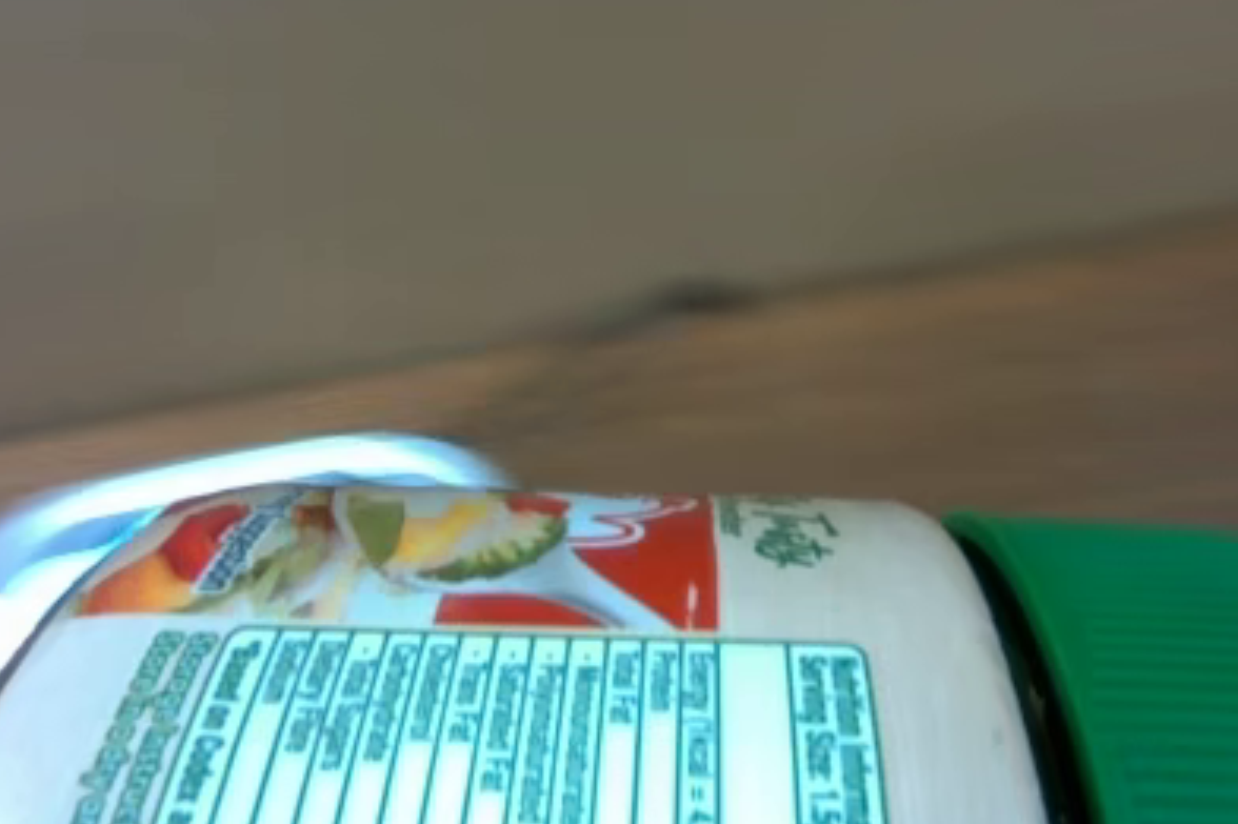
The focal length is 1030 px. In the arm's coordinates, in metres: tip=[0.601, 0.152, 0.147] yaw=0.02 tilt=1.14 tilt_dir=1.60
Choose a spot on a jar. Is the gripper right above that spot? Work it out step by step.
Jar: pixel (560, 702)
Going straight down, the gripper lands: below the image
Gap right in the image ≈ -0.005 m
Gap up in the image ≈ -0.016 m (measured parallel to the ground, though from here the point appears above the landing spot)
Image right, in the arm's axes = (cos(yaw), sin(yaw)) = (cos(0.02), sin(0.02)) = (1.000, 0.020)
Image up, in the arm's axes = (-sin(yaw), cos(yaw)) = (-0.020, 1.000)
Move = gap right × image right + gap up × image up = -0.005 × (1.000, 0.020) + (-0.016) × (-0.020, 1.000) = (-0.005, -0.016) m
Goal = tip + move = (0.601, 0.152) + (-0.005, -0.016) = (0.596, 0.136) m
Length of the move = √((-0.005)² + (-0.016)²) = 0.017 m
Lined up (within 0.02 m)? 0.017 < 0.02, so yes
